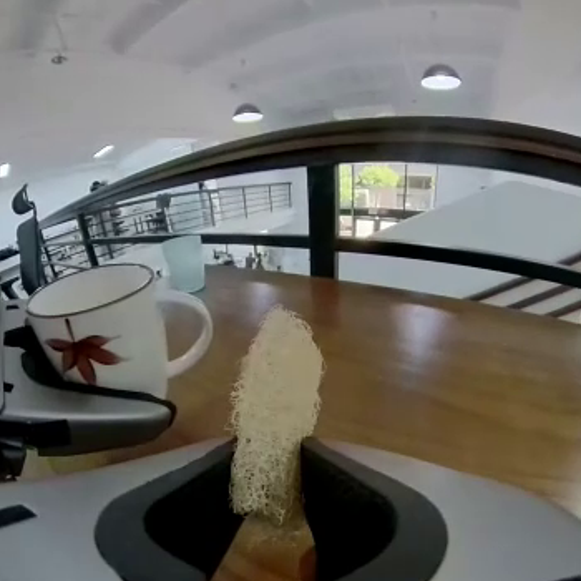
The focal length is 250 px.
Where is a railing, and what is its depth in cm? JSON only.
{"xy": [375, 133], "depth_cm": 36.0}
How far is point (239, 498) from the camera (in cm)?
8.4
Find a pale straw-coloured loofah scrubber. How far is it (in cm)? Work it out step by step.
Position in the image: (276, 390)
Opposite edges: (232, 405), (314, 423)
Size in pixels = √((314 − 232)² + (423 − 405)²) = 84 px
Actual size ≈ 3.5 cm
Distance = focal length × actual size ÷ size in pixels = 250 × 3.5 ÷ 84 = 10.4 cm
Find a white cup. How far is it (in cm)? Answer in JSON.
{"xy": [95, 322], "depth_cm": 9.8}
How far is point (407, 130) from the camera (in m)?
0.333
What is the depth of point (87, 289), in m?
0.146
